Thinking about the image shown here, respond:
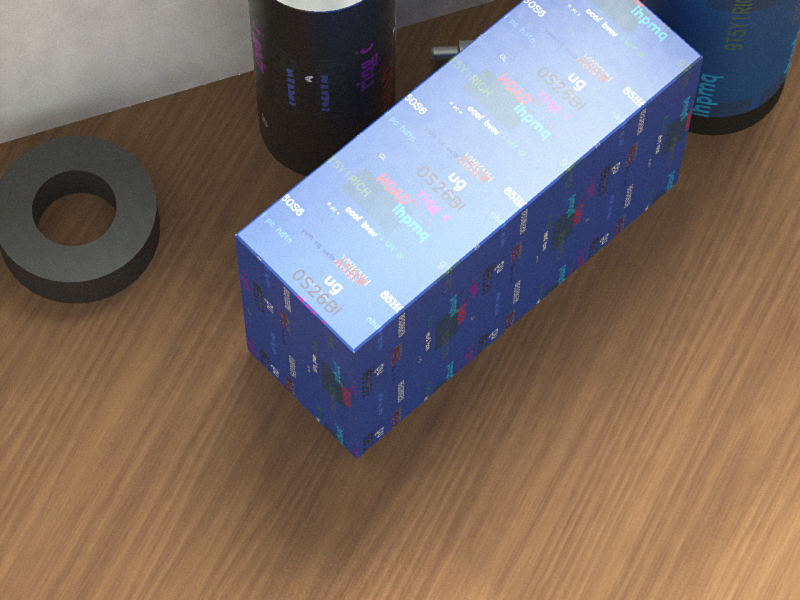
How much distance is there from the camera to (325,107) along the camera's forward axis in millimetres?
1021

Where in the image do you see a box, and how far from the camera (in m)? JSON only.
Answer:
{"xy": [464, 208], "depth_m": 0.963}

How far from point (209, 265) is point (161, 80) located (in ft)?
0.254

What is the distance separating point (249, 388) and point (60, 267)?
84mm

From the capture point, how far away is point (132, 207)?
1052 millimetres

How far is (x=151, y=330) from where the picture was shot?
3.448 feet

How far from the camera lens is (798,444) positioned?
103.3 cm

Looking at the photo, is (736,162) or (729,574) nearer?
(729,574)

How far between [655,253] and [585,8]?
11.5cm

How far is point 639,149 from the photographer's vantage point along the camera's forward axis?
3.318ft

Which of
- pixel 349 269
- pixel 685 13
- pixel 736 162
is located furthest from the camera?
pixel 736 162

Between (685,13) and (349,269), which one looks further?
(685,13)

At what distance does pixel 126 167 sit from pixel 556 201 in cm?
17.7

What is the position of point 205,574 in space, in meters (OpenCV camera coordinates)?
(-0.071, 0.100, 1.010)

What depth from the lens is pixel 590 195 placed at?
1008 mm

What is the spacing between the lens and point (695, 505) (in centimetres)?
102.2

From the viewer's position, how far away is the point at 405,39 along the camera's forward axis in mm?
1105

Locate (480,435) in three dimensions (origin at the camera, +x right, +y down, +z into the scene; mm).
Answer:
(30, 50, 1034)
